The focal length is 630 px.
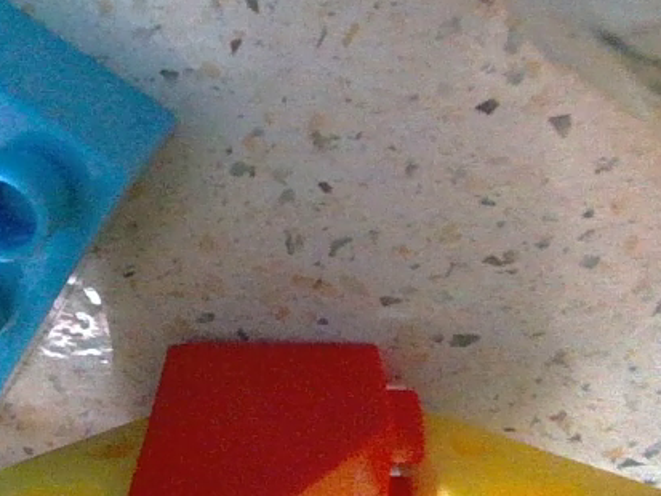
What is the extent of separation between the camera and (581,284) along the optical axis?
0.269 feet

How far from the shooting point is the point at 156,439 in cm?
7.0

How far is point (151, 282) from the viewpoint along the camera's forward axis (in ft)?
0.273

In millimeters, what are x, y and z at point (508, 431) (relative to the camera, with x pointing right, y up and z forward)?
(25, -26, 94)

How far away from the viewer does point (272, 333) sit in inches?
3.43

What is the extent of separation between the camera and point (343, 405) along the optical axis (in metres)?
0.076

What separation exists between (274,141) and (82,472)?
1.75 inches

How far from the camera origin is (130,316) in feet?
0.282

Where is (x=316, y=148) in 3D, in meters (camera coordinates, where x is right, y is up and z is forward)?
(-0.002, 0.012, 0.074)

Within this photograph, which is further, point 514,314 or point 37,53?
point 514,314

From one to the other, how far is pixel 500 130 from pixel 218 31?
3.4 cm

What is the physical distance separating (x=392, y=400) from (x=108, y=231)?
44 millimetres

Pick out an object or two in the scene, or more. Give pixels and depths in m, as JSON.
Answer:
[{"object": "small red lego", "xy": [253, 442], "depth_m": 0.071}]

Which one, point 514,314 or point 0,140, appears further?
point 514,314

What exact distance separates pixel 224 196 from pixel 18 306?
27 mm

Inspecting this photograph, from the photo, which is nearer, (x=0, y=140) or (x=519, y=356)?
(x=0, y=140)

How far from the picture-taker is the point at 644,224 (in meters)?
0.078

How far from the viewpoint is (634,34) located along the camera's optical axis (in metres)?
0.067
